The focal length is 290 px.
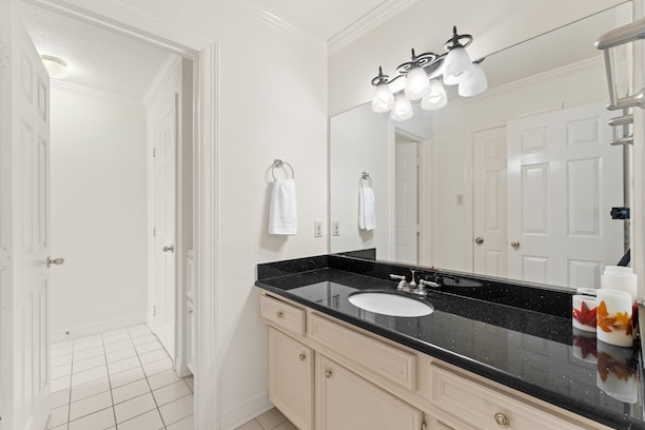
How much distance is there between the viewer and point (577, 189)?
108cm

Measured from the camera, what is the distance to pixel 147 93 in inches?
113

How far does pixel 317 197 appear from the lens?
2.02 meters

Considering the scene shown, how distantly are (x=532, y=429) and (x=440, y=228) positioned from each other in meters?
0.94

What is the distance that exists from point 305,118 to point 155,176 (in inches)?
68.9

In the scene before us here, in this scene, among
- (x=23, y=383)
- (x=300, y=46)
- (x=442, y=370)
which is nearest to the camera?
(x=442, y=370)

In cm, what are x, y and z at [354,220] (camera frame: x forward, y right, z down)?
(199, 22, 4)

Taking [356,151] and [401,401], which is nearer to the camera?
[401,401]

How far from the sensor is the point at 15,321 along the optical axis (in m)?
1.20

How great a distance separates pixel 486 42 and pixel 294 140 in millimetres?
1139

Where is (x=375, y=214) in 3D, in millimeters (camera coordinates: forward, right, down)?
(1875, 346, -3)

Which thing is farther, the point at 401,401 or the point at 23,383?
the point at 23,383

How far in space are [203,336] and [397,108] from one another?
5.44 feet

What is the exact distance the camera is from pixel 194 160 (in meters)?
1.57

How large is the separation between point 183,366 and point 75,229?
69.8 inches

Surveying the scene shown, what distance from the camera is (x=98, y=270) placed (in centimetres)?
290

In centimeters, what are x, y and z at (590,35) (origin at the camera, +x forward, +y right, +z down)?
(106, 99, -66)

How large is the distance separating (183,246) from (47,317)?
0.83 meters

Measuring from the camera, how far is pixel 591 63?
3.45ft

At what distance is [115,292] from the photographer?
2.97m

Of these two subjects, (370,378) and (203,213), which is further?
(203,213)

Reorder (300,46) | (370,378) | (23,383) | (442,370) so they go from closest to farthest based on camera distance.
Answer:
(442,370)
(370,378)
(23,383)
(300,46)

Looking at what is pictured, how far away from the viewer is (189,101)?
207 cm
